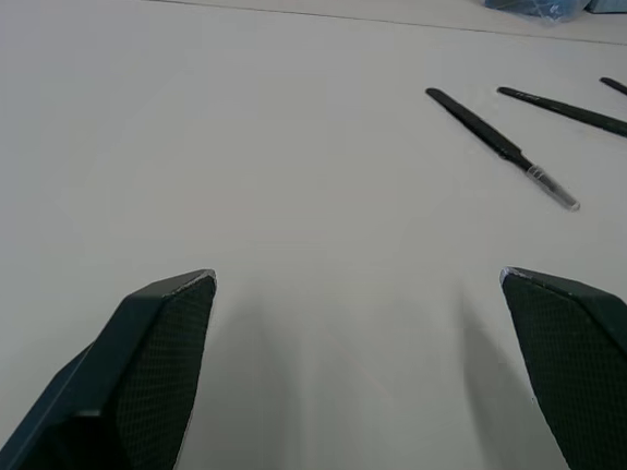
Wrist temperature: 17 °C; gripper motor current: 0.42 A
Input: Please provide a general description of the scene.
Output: Two dark, textured gripper fingers extend over a mostly empty, pale surface. Several slender black tools lie towards the upper right, and part of a blue item is visible at the top right corner.
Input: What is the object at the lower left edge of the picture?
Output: It is a dark gripper finger with a textured inner face.
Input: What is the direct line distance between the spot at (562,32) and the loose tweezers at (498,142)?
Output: 23.8 centimeters
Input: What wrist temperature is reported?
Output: 17 °C
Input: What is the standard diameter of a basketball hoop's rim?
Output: The standard inner diameter of a basketball rim is 18 inches, or approximately 46 centimetres.
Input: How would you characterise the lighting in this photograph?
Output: The lighting is soft and somewhat dim, with faint shadows on the pale surface.
